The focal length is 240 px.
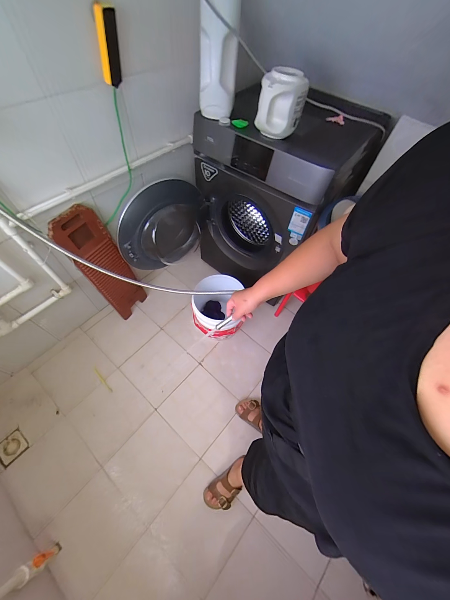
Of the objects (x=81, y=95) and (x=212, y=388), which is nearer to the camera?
(x=81, y=95)

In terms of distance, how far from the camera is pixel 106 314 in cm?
134.8

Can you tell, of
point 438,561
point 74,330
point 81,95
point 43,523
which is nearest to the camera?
point 438,561

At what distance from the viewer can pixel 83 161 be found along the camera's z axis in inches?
36.72

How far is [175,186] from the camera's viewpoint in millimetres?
981

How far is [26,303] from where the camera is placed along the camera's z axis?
1032 mm

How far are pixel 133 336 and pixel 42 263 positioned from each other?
622 millimetres

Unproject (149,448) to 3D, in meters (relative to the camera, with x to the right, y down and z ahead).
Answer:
(-0.342, 0.671, 1.065)

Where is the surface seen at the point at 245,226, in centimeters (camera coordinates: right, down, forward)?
(12.8, -46.0, 146.9)

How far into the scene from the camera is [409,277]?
0.639 feet

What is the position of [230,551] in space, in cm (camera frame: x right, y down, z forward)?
(2.3, 97.4, 91.1)

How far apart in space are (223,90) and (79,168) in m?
0.634

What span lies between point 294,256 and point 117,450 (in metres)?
1.135

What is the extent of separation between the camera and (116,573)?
2.842 ft

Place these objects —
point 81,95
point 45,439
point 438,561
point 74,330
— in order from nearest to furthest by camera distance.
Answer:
point 438,561
point 81,95
point 45,439
point 74,330

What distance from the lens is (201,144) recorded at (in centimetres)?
93.7

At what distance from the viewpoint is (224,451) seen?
107.0 cm

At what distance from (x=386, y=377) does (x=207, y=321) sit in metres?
0.928

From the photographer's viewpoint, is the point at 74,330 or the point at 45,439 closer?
the point at 45,439

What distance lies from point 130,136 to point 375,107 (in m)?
1.055

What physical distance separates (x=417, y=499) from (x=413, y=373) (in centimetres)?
8.1

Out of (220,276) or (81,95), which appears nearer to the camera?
(81,95)

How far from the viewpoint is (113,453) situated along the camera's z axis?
1045mm
